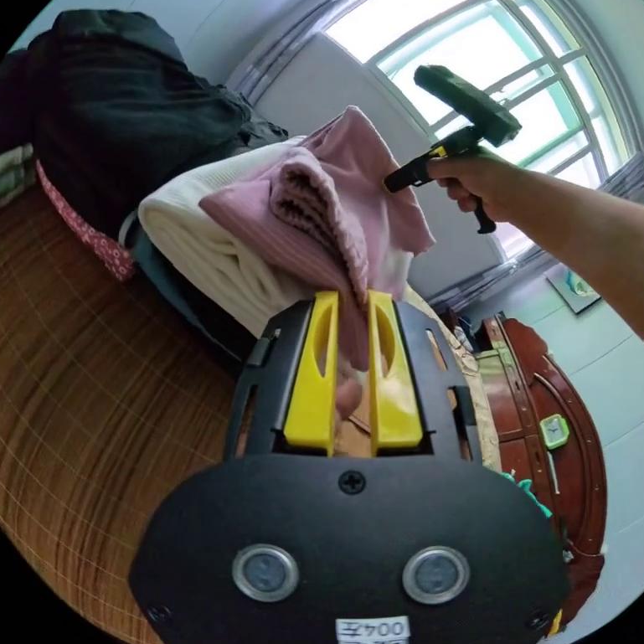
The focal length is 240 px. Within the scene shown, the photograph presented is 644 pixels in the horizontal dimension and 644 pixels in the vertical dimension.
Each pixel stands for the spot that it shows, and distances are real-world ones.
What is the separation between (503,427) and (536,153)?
2.512 m

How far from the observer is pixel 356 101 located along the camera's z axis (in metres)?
1.428

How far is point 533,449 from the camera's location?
976 millimetres

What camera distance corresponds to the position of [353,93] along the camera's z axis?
4.520 feet

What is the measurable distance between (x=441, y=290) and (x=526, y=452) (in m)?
1.954

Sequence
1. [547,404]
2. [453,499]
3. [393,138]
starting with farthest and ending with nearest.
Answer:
[393,138]
[547,404]
[453,499]

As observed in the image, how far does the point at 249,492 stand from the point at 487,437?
1.696m

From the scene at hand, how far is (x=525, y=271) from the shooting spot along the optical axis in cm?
193.2

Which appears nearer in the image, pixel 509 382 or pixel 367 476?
pixel 367 476

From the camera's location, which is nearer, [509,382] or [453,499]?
[453,499]

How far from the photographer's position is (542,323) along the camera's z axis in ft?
5.274

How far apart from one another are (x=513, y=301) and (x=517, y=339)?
62.6 cm

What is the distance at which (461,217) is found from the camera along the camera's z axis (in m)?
1.901

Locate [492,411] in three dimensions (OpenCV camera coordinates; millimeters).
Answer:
(1197, 682, 1362)

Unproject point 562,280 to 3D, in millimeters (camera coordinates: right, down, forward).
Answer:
(2389, -352, 1546)

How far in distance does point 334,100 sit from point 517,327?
266.7cm

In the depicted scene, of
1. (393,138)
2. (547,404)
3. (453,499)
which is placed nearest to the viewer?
(453,499)

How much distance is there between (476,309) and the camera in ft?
7.783

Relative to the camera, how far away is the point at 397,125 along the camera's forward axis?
154.1 centimetres

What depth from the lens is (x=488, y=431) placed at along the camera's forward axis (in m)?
1.214

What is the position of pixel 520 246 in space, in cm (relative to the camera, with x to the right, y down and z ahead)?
(213.6, -78.1, 188.6)

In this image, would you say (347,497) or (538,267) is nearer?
(347,497)

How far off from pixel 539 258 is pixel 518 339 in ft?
3.353
